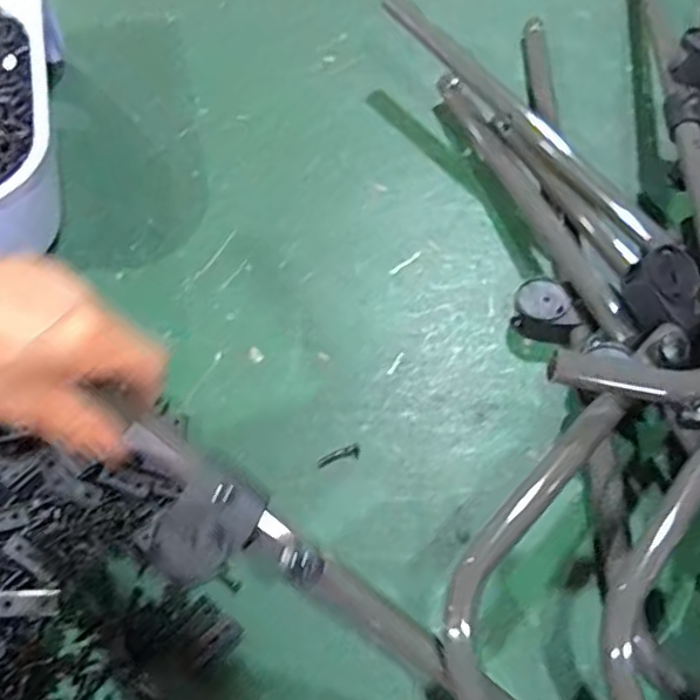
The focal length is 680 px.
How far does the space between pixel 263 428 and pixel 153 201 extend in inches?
9.63

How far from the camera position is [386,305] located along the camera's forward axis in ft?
1.791

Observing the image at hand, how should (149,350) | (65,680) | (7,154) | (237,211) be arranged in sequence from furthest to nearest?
1. (237,211)
2. (7,154)
3. (65,680)
4. (149,350)

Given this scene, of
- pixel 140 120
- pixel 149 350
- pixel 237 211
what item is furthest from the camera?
pixel 140 120

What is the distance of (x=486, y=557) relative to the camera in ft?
1.121

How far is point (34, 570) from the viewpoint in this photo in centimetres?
40.0

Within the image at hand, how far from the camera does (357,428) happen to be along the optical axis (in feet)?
1.567

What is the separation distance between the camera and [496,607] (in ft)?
1.312

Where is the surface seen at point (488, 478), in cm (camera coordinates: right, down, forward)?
(9.4, 8.9, 45.3)

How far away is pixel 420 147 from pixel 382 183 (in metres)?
0.059

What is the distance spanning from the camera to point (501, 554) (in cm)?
34.4

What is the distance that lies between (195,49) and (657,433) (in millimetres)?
567

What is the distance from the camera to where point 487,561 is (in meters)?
0.341

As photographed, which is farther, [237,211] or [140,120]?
[140,120]

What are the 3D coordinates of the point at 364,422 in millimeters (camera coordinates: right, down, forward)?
(10, 54, 481)

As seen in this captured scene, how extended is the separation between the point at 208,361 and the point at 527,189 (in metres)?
0.309

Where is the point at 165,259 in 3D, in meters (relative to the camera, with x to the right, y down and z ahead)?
(-0.150, -0.070, 0.569)

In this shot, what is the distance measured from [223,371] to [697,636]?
36.0cm

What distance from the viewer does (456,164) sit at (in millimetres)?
636

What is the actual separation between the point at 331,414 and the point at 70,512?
0.186m

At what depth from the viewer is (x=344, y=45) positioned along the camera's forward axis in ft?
2.363

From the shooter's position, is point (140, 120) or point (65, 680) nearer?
point (65, 680)

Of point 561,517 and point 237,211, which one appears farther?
point 237,211
